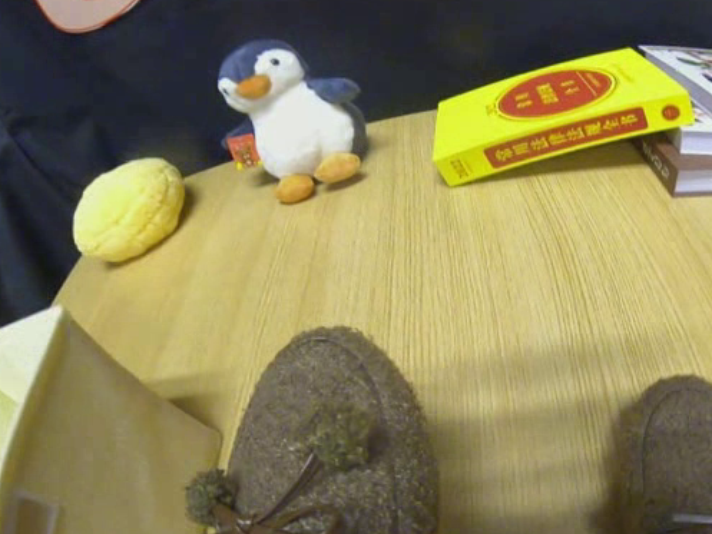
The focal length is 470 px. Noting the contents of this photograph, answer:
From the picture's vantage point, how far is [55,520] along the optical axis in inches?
6.34

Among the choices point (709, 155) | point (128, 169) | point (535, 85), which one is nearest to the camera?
point (709, 155)

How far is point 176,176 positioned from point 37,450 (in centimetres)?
51.0

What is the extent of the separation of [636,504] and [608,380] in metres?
0.125

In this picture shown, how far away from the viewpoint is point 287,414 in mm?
144

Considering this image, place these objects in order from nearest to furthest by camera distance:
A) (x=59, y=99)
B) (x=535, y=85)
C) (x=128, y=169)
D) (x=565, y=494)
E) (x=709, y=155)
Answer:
(x=565, y=494) → (x=709, y=155) → (x=535, y=85) → (x=128, y=169) → (x=59, y=99)

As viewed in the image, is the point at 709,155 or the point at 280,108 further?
the point at 280,108

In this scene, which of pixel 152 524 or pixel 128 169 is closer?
pixel 152 524

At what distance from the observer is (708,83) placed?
1.174 feet

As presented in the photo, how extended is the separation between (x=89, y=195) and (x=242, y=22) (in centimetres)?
37.9

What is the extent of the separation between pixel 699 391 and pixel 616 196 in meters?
0.266

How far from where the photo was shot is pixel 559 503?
0.216 meters

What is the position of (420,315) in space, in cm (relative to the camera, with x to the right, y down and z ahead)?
(4.9, 4.2, 35.8)

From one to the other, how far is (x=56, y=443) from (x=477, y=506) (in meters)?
0.237

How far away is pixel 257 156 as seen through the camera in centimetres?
56.4

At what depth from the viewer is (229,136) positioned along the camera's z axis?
561 millimetres

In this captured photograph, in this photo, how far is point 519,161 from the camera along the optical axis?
0.431m

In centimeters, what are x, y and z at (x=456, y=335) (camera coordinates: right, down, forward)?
(7.3, 5.6, 33.2)

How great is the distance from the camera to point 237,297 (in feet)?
1.480

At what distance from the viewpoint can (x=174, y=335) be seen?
44.2 centimetres

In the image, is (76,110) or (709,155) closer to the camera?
(709,155)

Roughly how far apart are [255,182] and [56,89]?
61.4cm

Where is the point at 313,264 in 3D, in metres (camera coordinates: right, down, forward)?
(-0.041, -0.004, 0.449)
